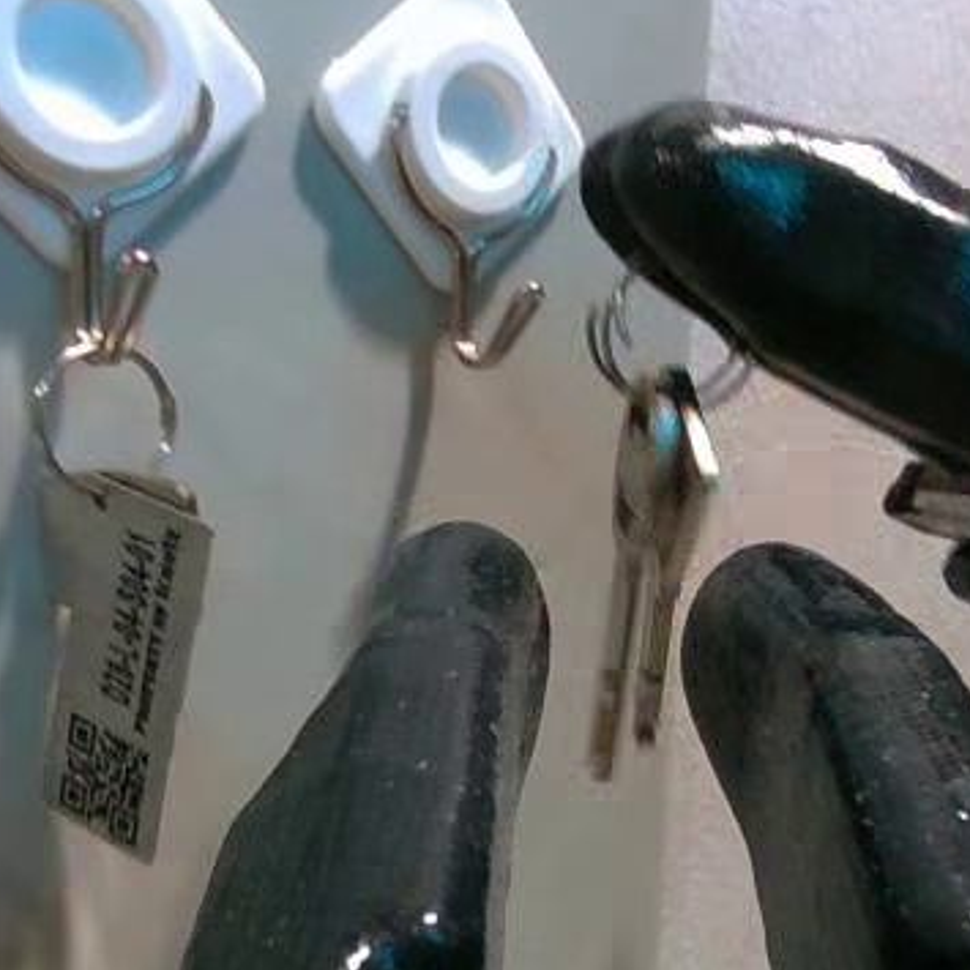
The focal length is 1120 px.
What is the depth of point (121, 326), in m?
0.15
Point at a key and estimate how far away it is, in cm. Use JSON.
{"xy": [127, 536], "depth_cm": 15.2}
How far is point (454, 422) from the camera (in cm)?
18.9
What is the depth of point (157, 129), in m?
0.14
